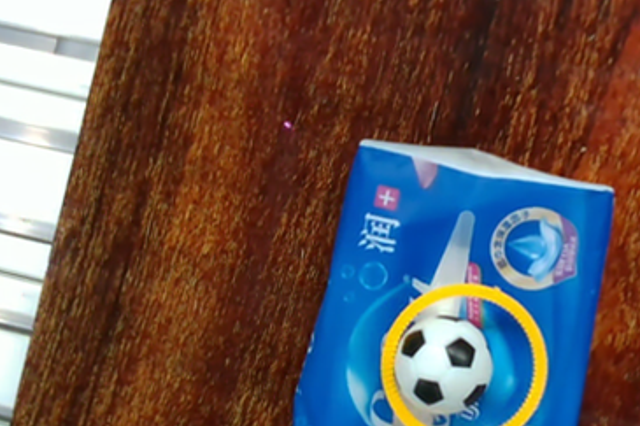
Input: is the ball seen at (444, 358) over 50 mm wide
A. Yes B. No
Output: B
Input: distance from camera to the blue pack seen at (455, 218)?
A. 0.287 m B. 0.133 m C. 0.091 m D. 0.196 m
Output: A
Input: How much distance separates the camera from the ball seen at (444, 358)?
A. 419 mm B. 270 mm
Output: B
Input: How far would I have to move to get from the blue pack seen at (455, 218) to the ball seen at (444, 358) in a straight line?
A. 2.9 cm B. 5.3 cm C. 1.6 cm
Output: B
